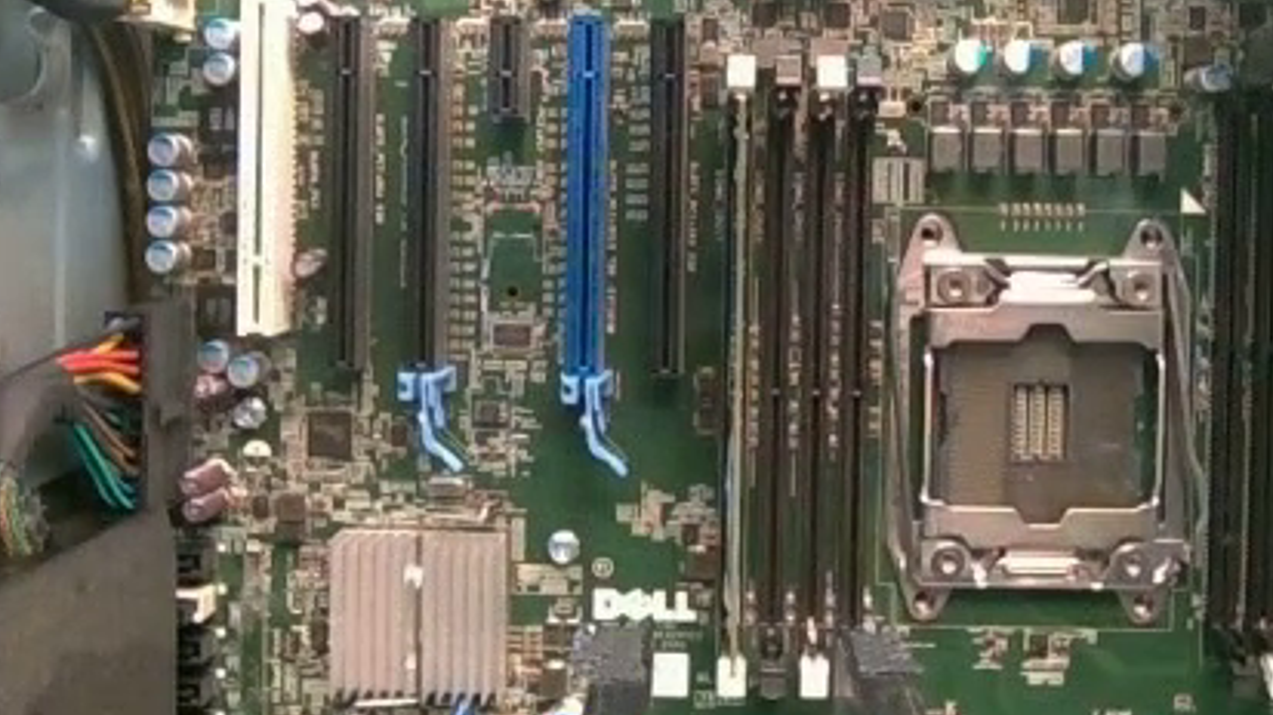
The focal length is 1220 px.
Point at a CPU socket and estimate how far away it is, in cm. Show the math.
Position in the image: (1043, 463)
Opposite edges: (1042, 591), (1049, 258)
Apparent span = √((1049 − 1042)² + (591 − 258)²) = 333 px
Actual span ≈ 8.5 cm
Distance from the camera = focal length × actual span ÷ apparent span = 1220 × 8.5 ÷ 333 = 31.1 cm
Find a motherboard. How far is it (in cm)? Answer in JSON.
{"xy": [947, 389], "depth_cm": 30.9}
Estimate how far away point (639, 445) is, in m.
0.315
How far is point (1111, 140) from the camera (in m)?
0.305
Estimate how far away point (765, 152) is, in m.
0.312
